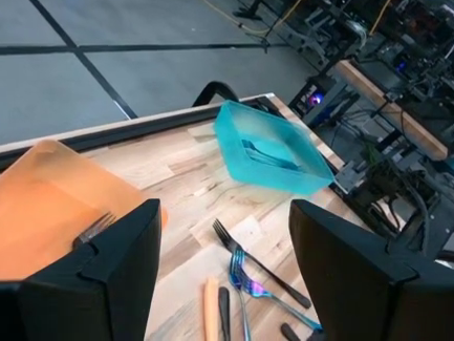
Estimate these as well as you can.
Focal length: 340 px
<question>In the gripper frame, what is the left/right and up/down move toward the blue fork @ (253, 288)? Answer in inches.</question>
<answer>3.0 inches right; 12.1 inches down.</answer>
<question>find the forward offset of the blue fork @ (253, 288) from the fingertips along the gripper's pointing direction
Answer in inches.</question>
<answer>About 12.5 inches.</answer>
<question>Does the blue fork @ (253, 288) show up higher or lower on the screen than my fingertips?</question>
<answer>Lower.</answer>
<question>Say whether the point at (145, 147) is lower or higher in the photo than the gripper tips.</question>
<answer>Higher.</answer>
